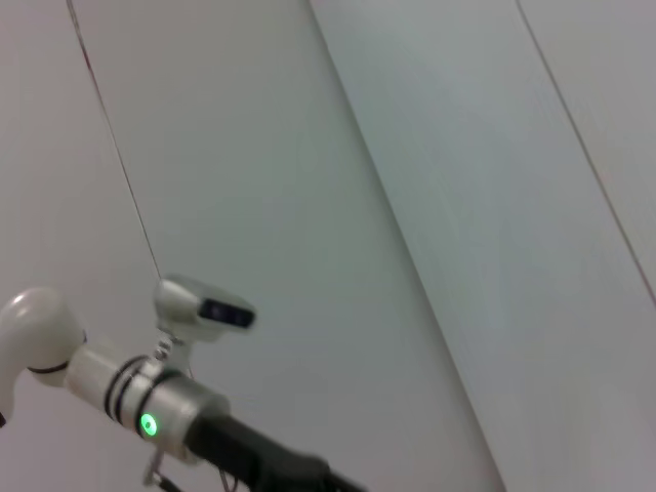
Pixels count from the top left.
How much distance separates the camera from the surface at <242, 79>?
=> Somewhere near 102.4 cm.
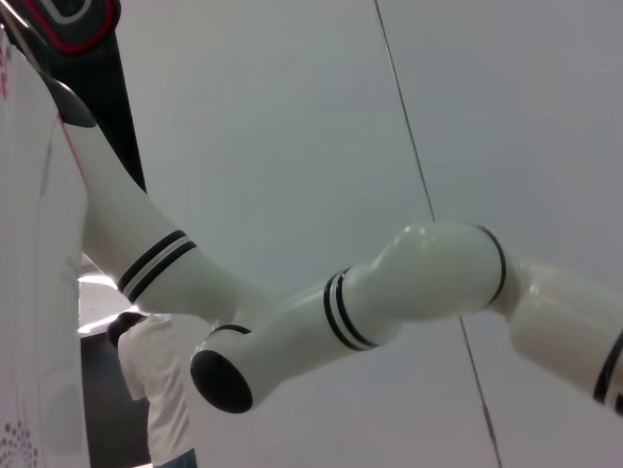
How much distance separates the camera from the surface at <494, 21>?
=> Somewhere near 96.6 cm.
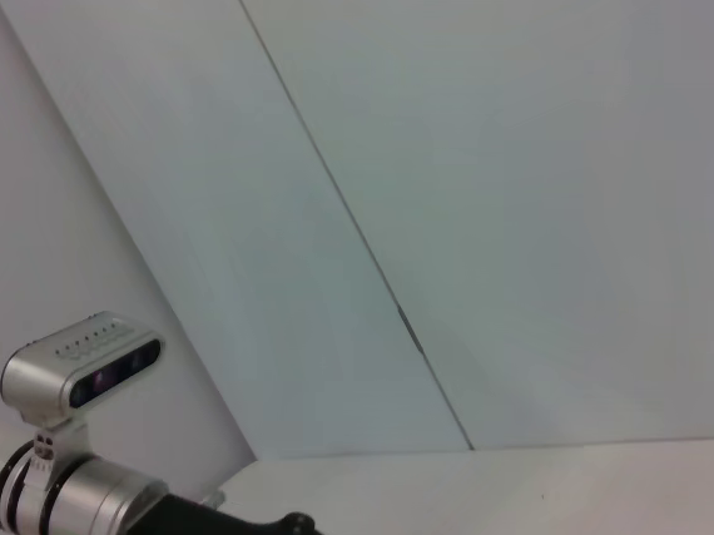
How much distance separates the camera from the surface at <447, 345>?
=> Somewhere near 69.7 cm.
